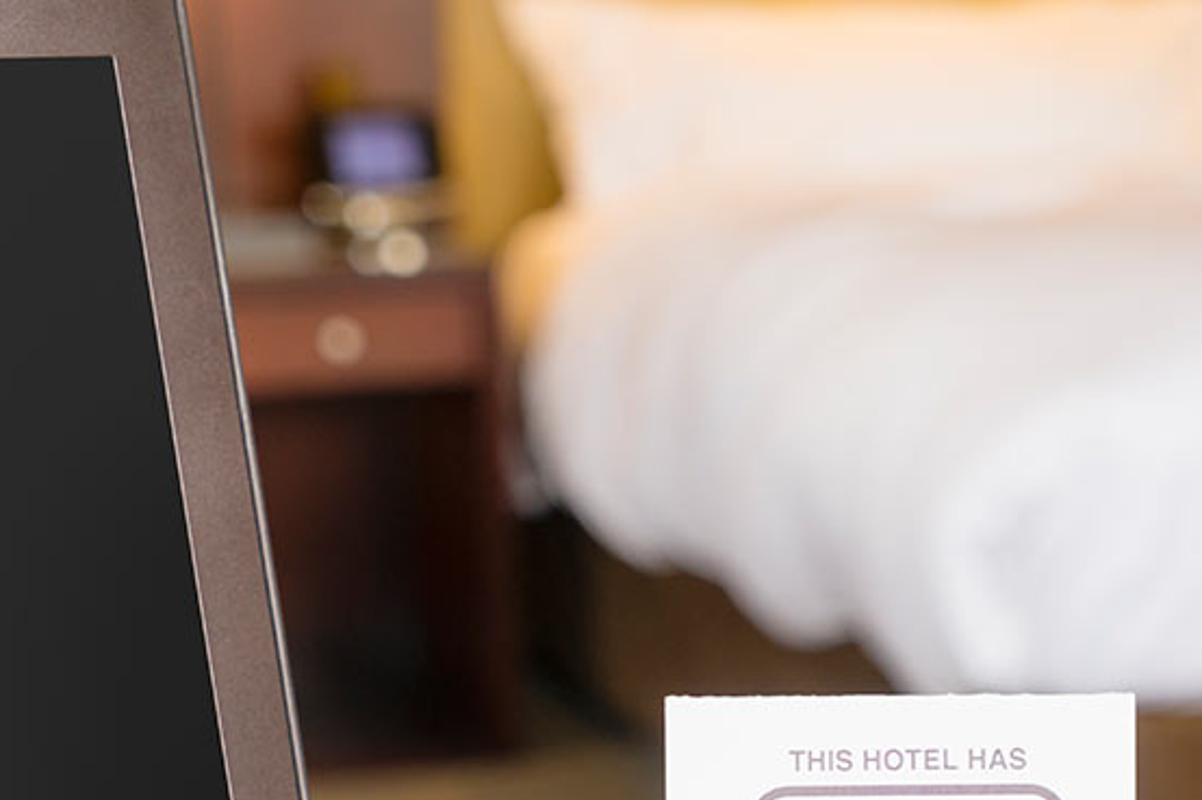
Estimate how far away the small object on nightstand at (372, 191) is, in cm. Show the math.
Edge pixels: (372, 103), (372, 275)
Real span ≈ 25.6 cm
Apparent span = 275 - 103 = 172 px
Focal length ≈ 2600 px
Distance from the camera = focal length × real span / apparent span = 2600 × 25.6 / 172 = 387.0 cm
